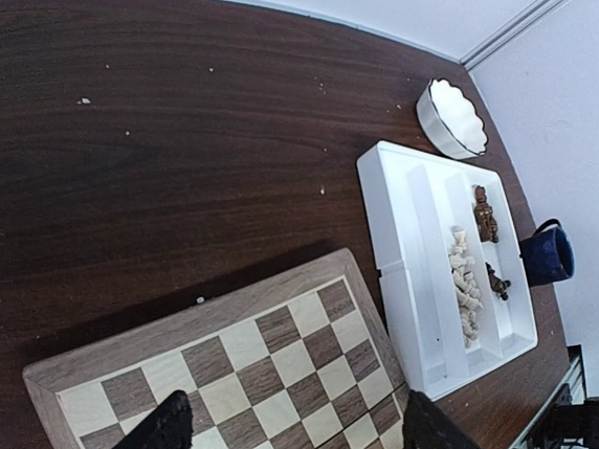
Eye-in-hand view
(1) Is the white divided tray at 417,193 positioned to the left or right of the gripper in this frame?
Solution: right
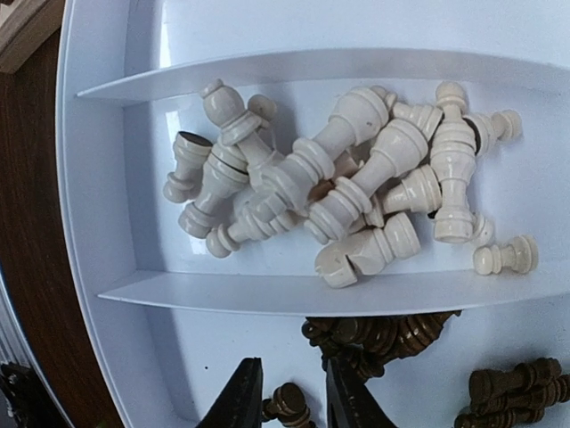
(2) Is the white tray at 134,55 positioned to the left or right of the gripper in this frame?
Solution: left
